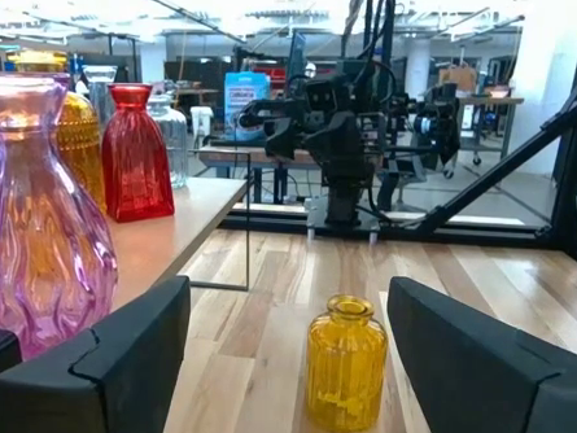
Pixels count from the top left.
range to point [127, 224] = 33.0 cm
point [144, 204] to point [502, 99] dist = 554.2 cm
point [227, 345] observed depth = 42.8 cm
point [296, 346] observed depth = 43.5 cm
